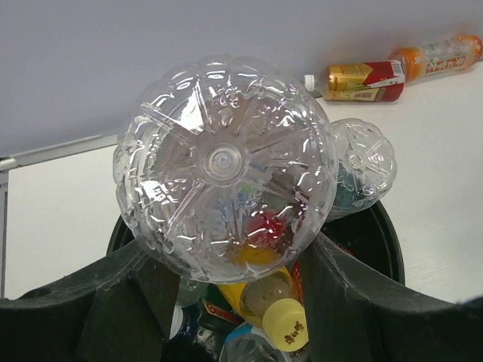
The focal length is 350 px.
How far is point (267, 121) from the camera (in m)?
0.106
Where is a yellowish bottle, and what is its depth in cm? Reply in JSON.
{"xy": [261, 299], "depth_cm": 24.6}
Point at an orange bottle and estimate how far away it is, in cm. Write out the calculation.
Pixel: (449, 55)
Edge pixels: (441, 42), (448, 70)
Apparent size = sqrt((448 - 441)^2 + (70 - 42)^2) = 29 px
True size ≈ 5.7 cm
Depth = focal length * true size / apparent size = 350 * 5.7 / 29 = 68.8 cm
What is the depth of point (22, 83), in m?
0.524
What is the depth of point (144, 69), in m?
0.568
